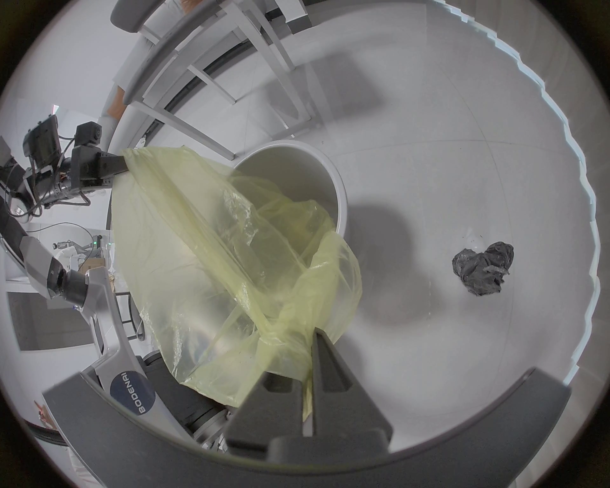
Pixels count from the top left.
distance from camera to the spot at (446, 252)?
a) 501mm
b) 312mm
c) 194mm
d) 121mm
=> b
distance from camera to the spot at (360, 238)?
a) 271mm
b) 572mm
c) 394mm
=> c
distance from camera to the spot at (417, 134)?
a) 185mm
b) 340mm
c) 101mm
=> b
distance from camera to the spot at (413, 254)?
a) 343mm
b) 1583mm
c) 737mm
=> a
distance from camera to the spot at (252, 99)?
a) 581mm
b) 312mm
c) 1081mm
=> a
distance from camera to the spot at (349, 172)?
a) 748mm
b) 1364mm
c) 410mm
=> c
